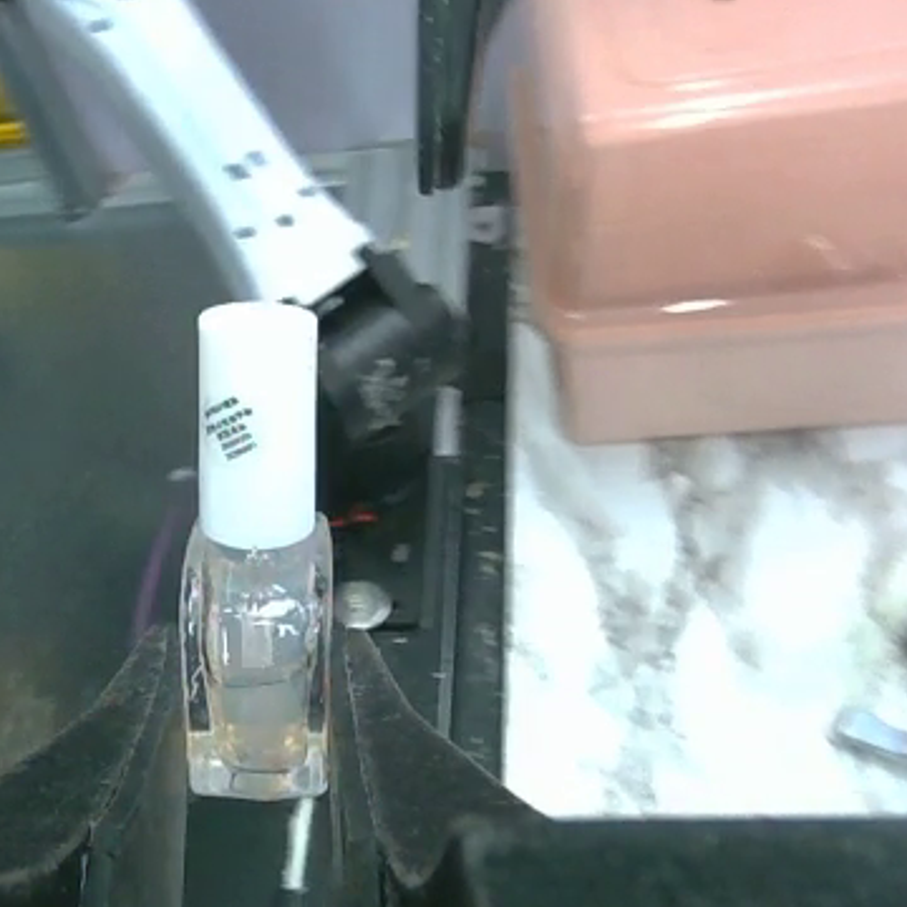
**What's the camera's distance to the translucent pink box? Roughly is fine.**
It's roughly 375 mm from the lens.

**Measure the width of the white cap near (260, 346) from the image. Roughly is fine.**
That'd be about 15 mm.

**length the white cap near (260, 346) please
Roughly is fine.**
I make the white cap near (260, 346) about 32 mm.

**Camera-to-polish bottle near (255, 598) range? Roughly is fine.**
Its depth is about 131 mm.

